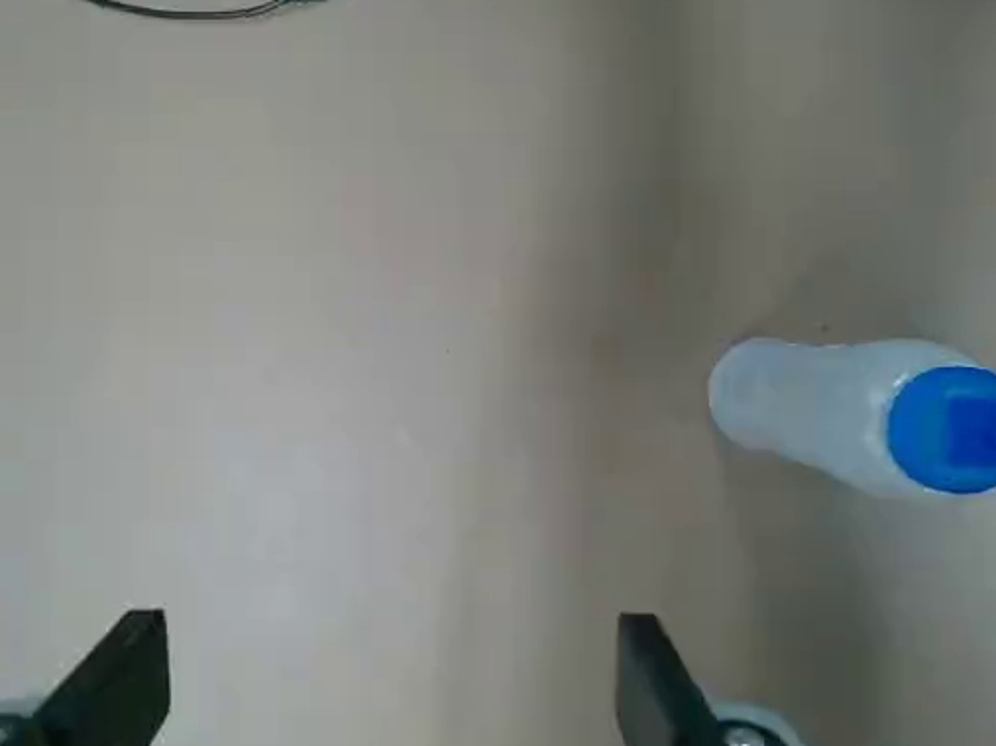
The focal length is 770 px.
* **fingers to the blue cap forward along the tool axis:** 8in.
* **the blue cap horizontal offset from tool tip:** 10in to the right.
